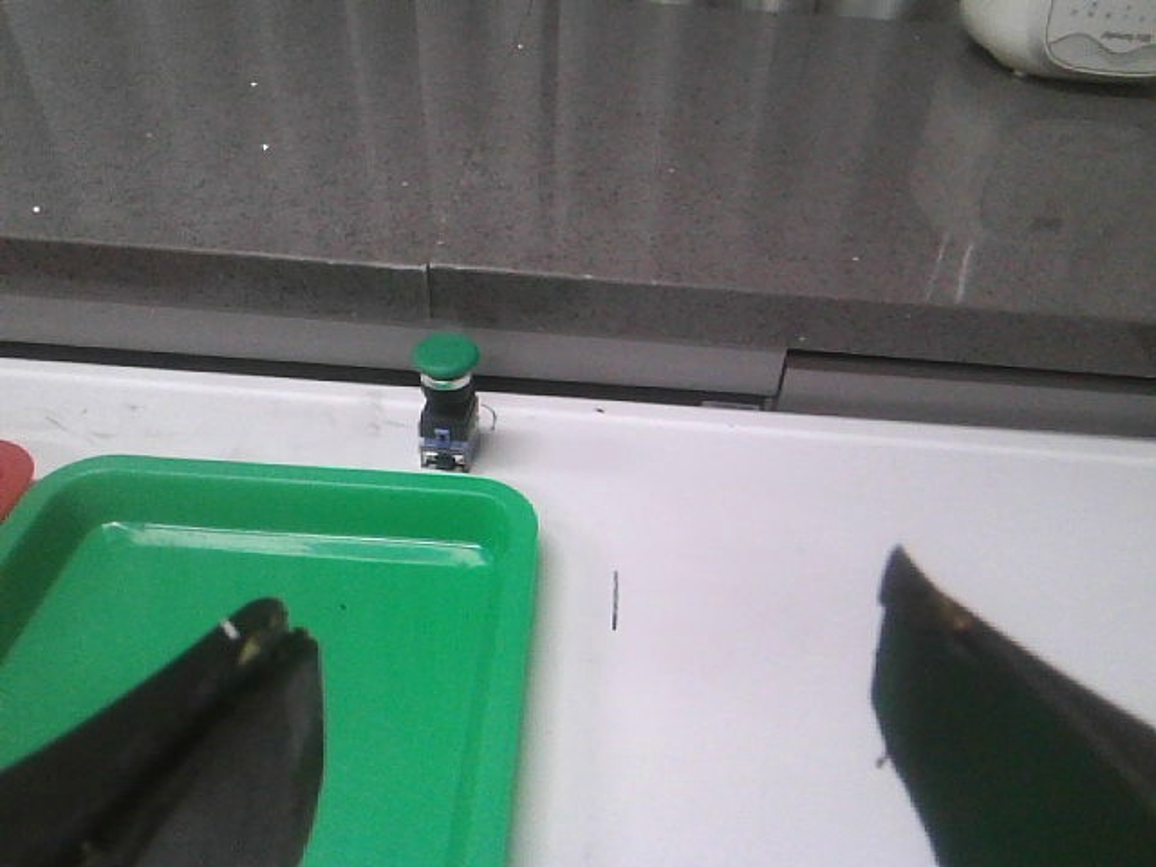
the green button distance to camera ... 493 mm
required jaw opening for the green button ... 37 mm
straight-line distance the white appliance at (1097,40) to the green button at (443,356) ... 695 mm
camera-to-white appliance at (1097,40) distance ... 804 mm
